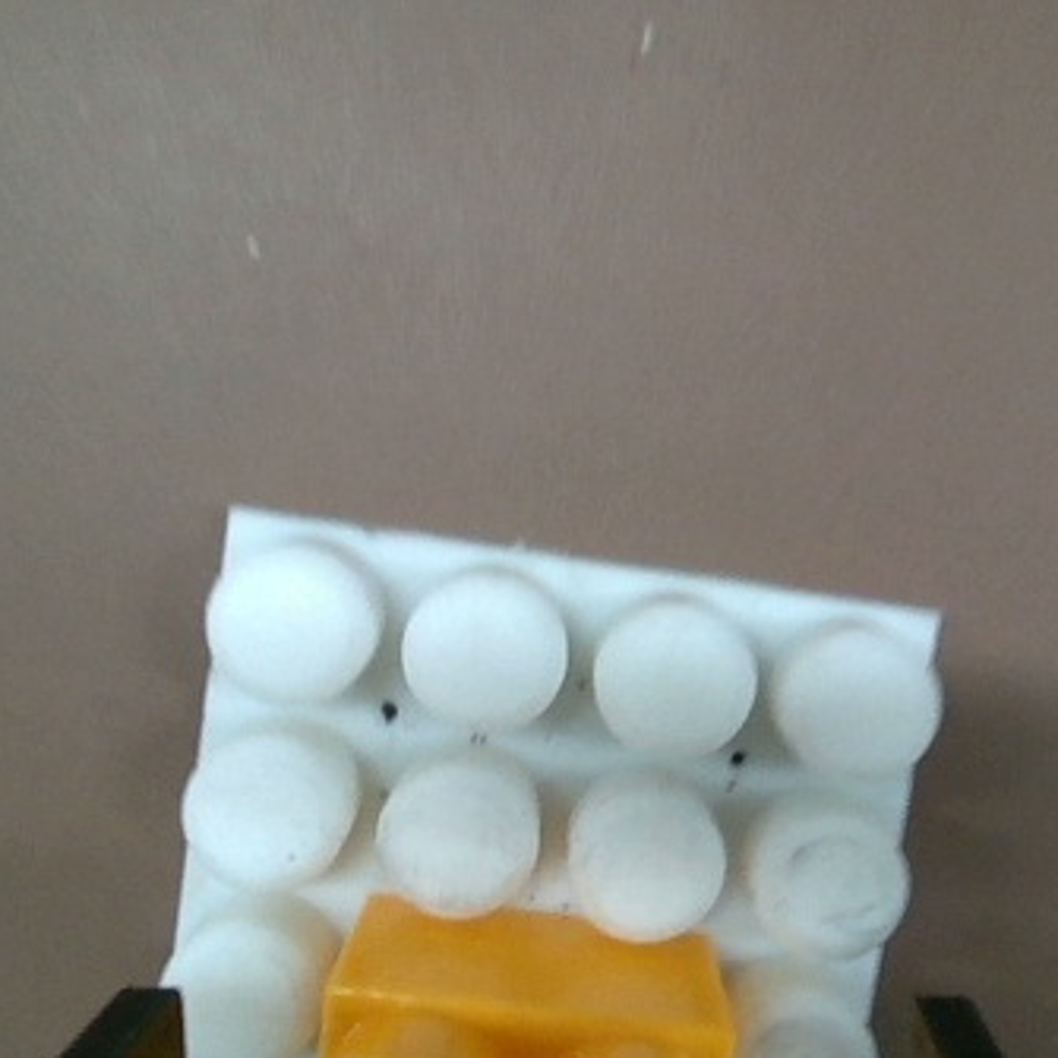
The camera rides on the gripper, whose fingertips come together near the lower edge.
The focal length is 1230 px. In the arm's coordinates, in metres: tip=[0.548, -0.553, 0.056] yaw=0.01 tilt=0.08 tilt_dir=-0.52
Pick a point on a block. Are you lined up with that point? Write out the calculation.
Block: pixel (544, 825)
Going straight down, the gripper lands at: (550, 874)
Error right in the image ≈ -0.001 m
Error up in the image ≈ 0.008 m
Image right, in the arm's axes = (cos(yaw), sin(yaw)) = (cos(0.01), sin(0.01)) = (1.000, 0.010)
Image up, in the arm's axes = (-sin(yaw), cos(yaw)) = (-0.010, 1.000)
Move = error right × image right + error up × image up = -0.001 × (1.000, 0.010) + 0.008 × (-0.010, 1.000) = (-0.001, 0.008) m
Target = tip + move = (0.548, -0.553) + (-0.001, 0.008) = (0.547, -0.545) m
Length of the move = √((-0.001)² + 0.008²) = 0.008 m
Lined up (within 0.02 m)? 0.008 < 0.02, so yes
